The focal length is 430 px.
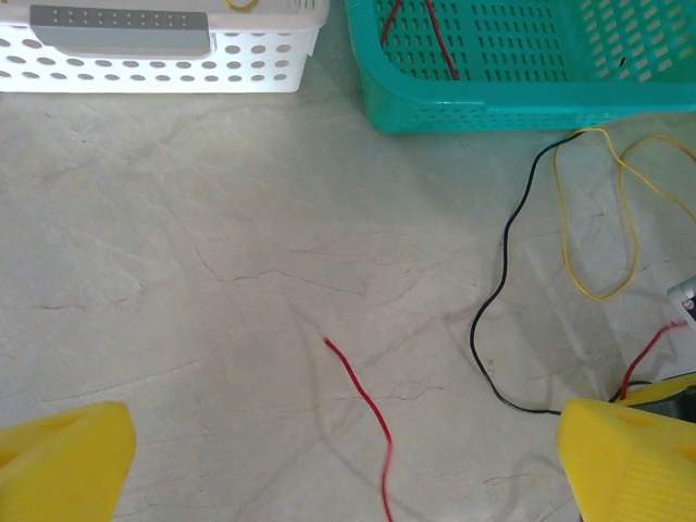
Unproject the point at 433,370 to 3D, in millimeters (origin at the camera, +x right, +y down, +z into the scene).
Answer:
(61, 72, 286)

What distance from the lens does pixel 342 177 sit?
0.300 meters

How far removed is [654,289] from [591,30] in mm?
216

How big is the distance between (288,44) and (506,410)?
0.271 m

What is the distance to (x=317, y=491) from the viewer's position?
0.258m

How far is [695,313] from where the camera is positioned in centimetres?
23.0

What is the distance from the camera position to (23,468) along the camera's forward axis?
2.53 inches

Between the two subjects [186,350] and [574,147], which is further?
[574,147]

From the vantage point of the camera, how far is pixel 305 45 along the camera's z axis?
24.5 cm

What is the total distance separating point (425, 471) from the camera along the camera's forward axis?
0.273m

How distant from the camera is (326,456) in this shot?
0.263 meters

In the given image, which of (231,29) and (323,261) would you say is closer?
(231,29)

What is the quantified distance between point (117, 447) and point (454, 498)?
0.247 m

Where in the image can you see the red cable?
(364, 397)

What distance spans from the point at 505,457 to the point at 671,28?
1.035ft

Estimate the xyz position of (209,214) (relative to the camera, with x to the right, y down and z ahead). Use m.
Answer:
(-0.086, -0.031, 0.278)

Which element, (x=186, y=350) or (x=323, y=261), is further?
(x=323, y=261)

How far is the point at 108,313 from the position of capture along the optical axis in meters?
0.254
